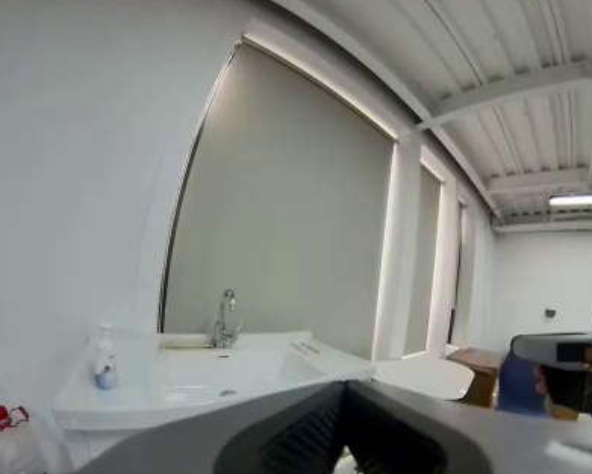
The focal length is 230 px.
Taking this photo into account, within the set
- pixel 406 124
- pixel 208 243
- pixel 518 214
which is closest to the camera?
pixel 208 243

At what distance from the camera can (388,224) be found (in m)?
1.90

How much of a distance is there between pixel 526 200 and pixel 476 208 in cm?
120.6

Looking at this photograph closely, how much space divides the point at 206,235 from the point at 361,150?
1.36 meters

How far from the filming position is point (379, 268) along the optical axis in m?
1.79

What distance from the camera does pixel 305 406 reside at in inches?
2.88

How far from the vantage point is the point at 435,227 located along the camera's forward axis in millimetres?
2407

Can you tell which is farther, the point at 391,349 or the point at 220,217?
the point at 391,349

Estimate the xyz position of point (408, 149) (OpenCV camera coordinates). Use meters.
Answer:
(1.021, -0.865, 1.961)

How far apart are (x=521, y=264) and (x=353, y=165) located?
4019 mm

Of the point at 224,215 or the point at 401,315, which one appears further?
the point at 401,315

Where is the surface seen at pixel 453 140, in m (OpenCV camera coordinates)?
(1.671, -1.144, 2.103)

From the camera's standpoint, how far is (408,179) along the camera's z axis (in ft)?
6.18

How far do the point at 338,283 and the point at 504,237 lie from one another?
4156 mm

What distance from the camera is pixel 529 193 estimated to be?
2.58 metres

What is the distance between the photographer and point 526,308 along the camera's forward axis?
8.820 feet

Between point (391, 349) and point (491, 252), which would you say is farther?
point (491, 252)

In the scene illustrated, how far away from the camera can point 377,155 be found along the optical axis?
190.8 centimetres

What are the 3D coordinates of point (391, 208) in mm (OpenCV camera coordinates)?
(837, -275, 1921)

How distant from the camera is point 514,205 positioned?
10.116 feet

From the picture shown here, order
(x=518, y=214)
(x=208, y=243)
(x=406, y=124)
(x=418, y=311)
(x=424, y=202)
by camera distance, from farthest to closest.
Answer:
(x=518, y=214) → (x=424, y=202) → (x=418, y=311) → (x=406, y=124) → (x=208, y=243)

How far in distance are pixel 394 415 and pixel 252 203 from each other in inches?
49.61

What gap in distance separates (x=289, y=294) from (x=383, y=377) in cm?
78.7
